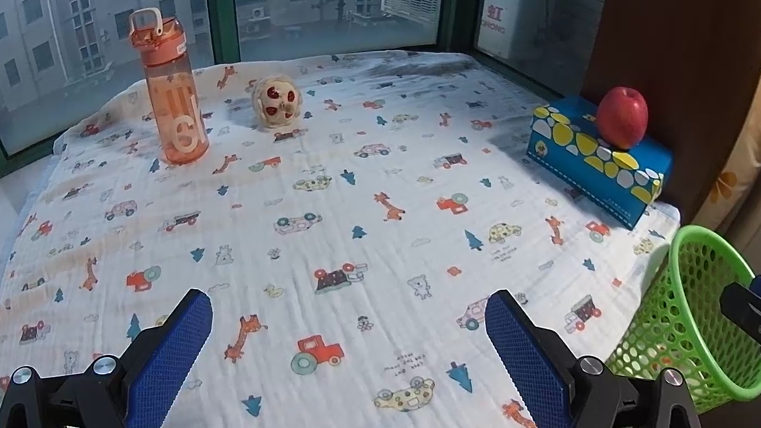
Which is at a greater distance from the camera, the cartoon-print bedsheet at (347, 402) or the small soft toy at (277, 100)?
small soft toy
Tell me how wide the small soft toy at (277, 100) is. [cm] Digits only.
7.7
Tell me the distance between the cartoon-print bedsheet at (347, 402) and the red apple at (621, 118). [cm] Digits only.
45.7
